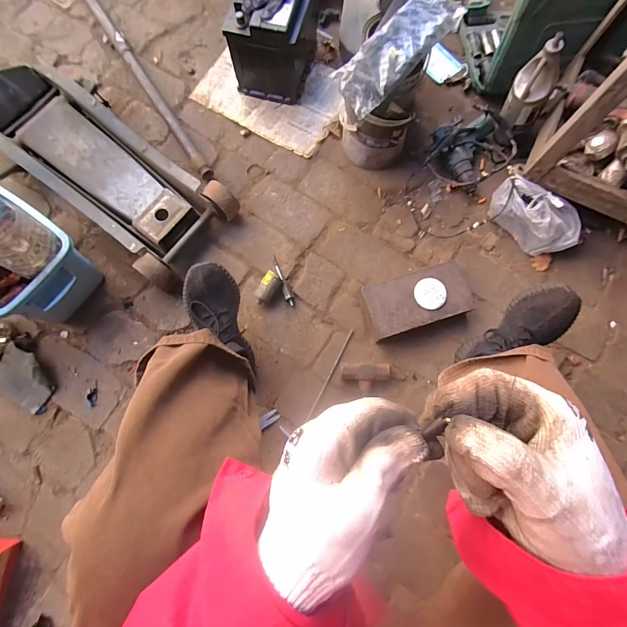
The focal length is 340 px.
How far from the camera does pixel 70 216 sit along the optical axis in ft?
2.783

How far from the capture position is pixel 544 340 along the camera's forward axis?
2.003ft

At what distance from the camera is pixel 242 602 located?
188 mm

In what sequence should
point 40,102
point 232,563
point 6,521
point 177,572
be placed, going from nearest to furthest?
point 232,563
point 177,572
point 6,521
point 40,102

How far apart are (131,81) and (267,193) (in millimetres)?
515

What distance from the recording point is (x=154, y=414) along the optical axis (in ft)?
1.165

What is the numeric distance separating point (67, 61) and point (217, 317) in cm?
92.6

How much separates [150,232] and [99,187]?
0.521 feet

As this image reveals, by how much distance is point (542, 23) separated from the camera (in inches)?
28.14

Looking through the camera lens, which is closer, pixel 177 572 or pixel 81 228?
pixel 177 572

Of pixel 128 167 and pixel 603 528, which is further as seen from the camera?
pixel 128 167

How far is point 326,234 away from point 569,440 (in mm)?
700

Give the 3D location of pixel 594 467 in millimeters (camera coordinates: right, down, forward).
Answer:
(148, 81, 180)

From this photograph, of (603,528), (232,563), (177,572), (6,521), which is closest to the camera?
(603,528)

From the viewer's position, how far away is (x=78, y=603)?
0.242m

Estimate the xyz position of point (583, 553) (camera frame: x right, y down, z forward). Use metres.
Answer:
(0.130, 0.116, 0.165)

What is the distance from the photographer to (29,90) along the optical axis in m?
0.755

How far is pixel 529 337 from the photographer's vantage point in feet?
2.004

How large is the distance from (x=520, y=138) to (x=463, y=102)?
7.27 inches

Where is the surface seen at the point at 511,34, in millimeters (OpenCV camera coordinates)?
(426, -599, 733)

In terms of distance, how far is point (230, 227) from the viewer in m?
0.831

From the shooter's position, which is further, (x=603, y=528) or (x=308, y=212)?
(x=308, y=212)

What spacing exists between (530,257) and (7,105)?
1.215m
